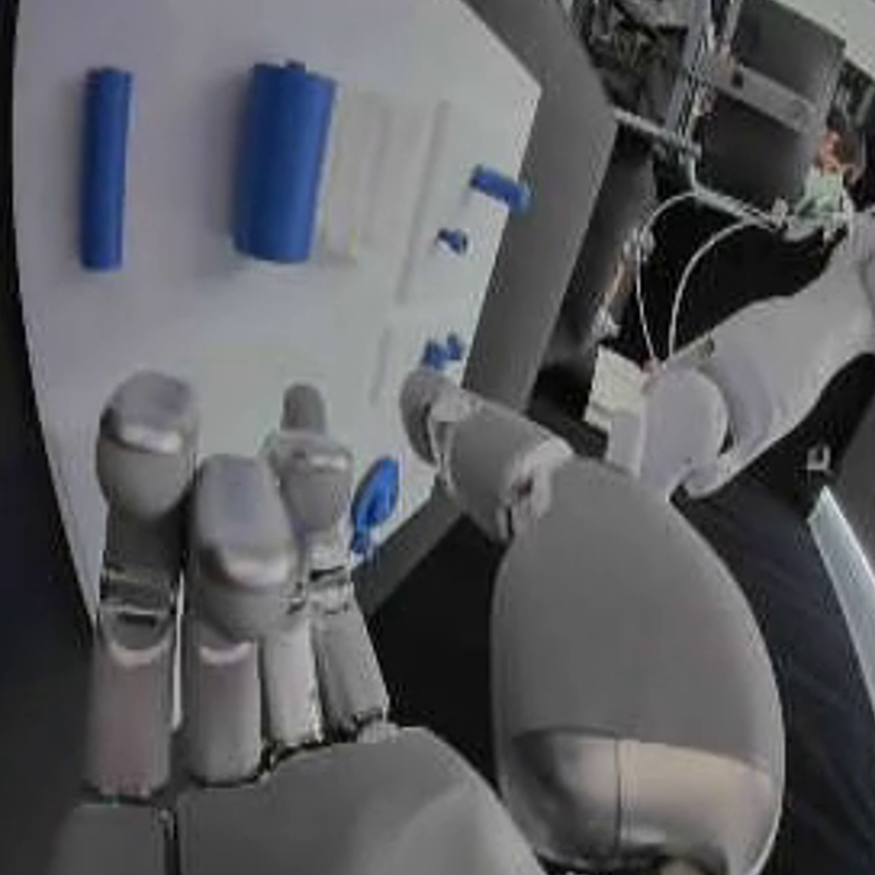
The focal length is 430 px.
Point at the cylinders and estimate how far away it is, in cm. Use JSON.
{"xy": [281, 159], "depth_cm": 12.8}
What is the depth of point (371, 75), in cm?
16.8
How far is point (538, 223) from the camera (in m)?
0.446
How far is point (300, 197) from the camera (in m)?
0.138
